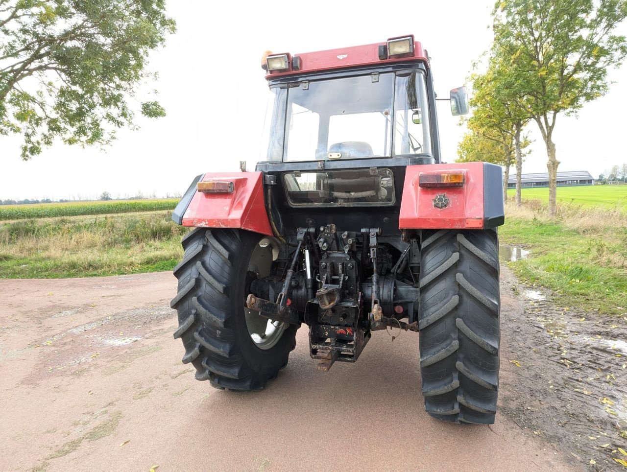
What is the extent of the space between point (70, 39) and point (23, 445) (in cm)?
961

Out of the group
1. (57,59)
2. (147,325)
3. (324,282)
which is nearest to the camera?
(324,282)

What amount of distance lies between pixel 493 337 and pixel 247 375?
1.73 metres

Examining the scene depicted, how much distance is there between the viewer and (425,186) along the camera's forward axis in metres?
2.46

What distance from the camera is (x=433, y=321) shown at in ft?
7.83

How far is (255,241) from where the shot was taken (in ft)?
10.3

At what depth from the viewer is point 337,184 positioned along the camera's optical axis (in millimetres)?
3041

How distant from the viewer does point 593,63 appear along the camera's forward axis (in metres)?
11.5

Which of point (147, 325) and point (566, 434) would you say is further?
point (147, 325)

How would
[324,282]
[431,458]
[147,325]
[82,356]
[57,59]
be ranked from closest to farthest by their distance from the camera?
1. [431,458]
2. [324,282]
3. [82,356]
4. [147,325]
5. [57,59]

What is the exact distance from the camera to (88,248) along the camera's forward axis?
1135cm

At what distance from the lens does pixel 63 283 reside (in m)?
7.93

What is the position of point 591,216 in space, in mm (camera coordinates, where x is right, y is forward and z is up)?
(8395, 12164, 584)

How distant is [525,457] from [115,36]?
11.0m

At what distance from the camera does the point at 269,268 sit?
359 cm

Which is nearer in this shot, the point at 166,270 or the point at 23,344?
the point at 23,344

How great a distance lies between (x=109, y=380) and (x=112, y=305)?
2921mm

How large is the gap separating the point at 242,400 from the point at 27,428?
147 cm

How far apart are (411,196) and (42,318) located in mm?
5530

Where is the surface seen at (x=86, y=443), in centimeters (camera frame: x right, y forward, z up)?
(-146, 260, -134)

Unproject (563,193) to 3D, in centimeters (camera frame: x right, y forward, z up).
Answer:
(2637, 4256, 448)

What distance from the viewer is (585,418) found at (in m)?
2.67

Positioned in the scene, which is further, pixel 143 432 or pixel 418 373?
pixel 418 373
